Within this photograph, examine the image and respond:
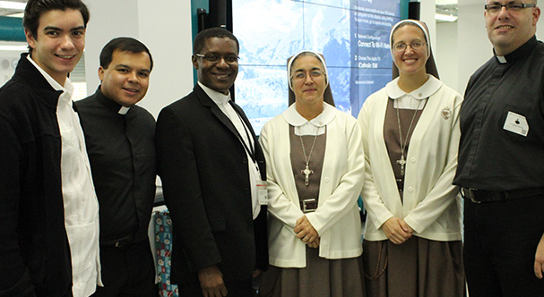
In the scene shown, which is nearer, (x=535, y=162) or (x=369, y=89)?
(x=535, y=162)

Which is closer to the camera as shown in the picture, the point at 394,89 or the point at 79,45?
the point at 79,45

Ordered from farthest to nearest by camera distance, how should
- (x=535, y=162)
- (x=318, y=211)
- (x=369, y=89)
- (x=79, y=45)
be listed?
(x=369, y=89) → (x=318, y=211) → (x=535, y=162) → (x=79, y=45)

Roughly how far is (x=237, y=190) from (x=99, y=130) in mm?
597

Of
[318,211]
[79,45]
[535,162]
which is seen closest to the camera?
[79,45]

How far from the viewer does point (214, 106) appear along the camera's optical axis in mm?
2246

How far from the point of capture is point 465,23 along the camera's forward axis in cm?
1092

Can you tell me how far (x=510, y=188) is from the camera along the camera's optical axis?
2.01m

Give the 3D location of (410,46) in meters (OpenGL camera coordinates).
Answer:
(0.65, 0.48, -2.44)

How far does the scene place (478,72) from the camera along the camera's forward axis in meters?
2.34

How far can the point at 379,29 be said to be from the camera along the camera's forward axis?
19.9 ft

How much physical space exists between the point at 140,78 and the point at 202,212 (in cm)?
60

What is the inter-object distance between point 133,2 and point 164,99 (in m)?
0.71

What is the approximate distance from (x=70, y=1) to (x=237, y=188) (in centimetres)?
97

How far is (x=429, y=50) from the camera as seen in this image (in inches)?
101

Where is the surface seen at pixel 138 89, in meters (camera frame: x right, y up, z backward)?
(-0.53, 0.24, -2.13)

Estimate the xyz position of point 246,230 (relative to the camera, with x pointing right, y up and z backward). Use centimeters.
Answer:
(-11, -35, -222)

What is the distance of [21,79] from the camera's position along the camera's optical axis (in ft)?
5.17

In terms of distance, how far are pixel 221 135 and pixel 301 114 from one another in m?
0.52

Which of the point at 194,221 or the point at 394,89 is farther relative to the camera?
the point at 394,89

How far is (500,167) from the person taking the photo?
6.69 feet

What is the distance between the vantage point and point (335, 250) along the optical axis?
7.98 feet

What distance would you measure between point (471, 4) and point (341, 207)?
32.6 feet
